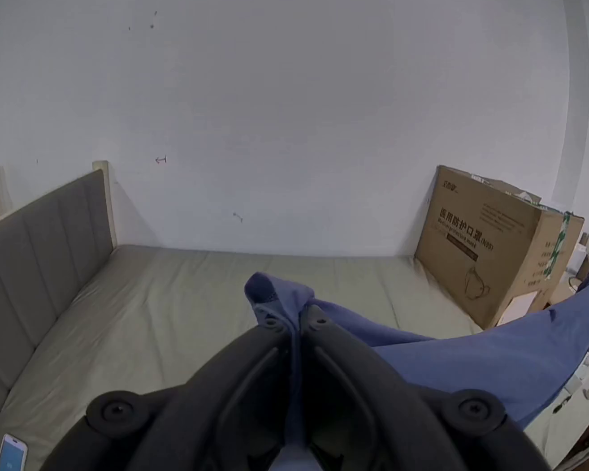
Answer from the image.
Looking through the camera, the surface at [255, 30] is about 73 centimeters away.
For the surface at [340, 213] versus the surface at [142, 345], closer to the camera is the surface at [142, 345].
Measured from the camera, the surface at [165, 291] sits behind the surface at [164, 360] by 25 centimeters.
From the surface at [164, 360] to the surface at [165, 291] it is 30 centimeters.
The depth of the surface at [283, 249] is 116 centimeters.
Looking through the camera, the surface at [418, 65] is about 86 centimeters away.
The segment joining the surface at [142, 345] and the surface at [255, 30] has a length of 111 centimeters.
